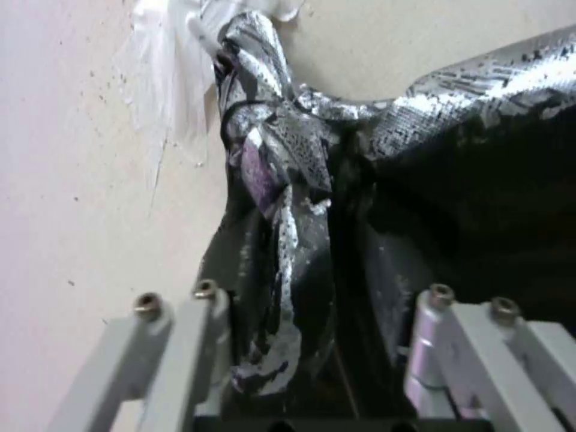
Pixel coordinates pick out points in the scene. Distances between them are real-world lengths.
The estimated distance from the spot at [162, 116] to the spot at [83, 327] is 0.203 meters.
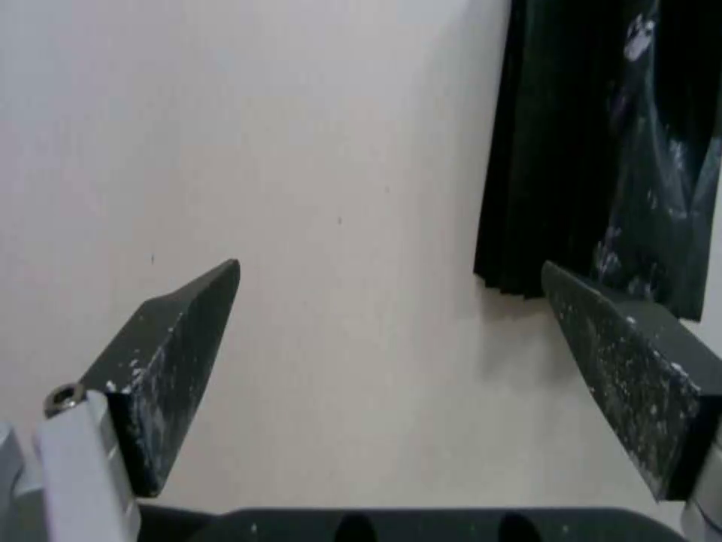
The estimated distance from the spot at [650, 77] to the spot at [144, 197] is 0.625 meters.
